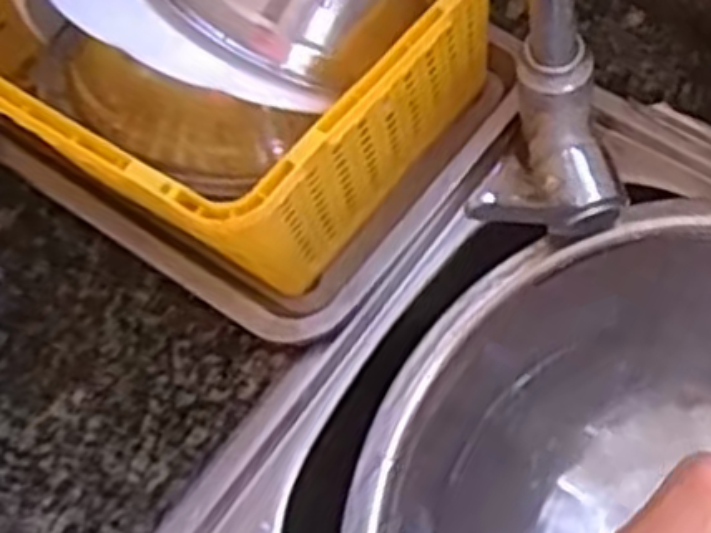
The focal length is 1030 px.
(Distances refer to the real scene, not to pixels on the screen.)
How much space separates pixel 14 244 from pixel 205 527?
207mm

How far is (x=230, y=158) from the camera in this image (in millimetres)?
574

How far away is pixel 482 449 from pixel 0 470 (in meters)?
0.232

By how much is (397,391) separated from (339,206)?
100 mm

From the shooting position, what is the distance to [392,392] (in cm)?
54.6

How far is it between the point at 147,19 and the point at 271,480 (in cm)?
22.9

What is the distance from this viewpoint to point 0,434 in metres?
0.592

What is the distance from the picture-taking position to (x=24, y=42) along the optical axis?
0.685 meters

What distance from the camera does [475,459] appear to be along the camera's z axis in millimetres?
586

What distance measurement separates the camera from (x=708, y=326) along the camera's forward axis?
22.87 inches

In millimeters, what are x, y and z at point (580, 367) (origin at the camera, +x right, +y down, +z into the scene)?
(130, 60, 598)

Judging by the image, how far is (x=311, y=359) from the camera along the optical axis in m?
0.571

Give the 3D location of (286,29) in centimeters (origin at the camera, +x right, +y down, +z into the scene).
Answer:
(-3.2, -11.8, 53.0)

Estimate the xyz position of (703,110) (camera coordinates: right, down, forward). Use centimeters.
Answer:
(20.9, -9.2, 59.6)

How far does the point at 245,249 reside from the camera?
1.743 feet

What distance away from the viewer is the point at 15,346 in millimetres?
614

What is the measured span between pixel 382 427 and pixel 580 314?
13.5 cm
